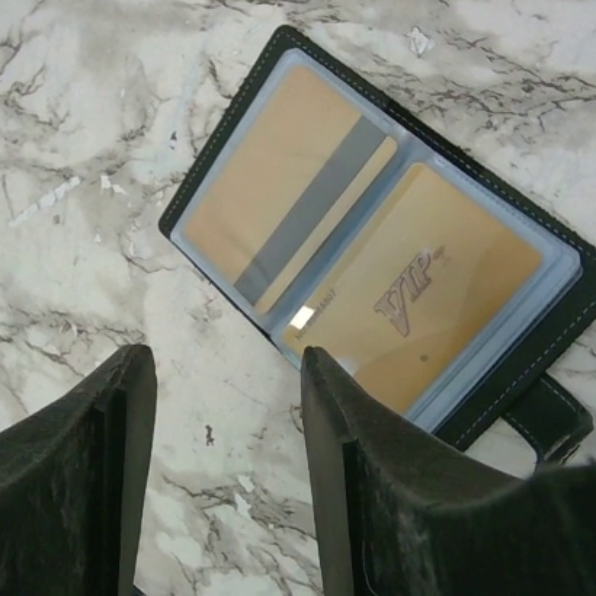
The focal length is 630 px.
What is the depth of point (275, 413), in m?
0.264
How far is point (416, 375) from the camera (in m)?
0.222
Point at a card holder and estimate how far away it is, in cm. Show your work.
Pixel: (314, 150)
Endpoints: (211, 135), (568, 394)
Size in pixels = √((568 − 211)² + (394 − 135)²) = 441 px
Actual size ≈ 16.8 cm
Distance = focal length × actual size ÷ size in pixels = 630 × 16.8 ÷ 441 = 24.0 cm
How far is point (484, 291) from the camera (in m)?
0.210
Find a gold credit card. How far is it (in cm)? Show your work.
Pixel: (435, 266)
Endpoints: (349, 249), (469, 341)
Size in pixels = √((469 − 349)² + (341 − 249)²) = 151 px
Actual size ≈ 5.3 cm
Distance = focal length × actual size ÷ size in pixels = 630 × 5.3 ÷ 151 = 22.1 cm
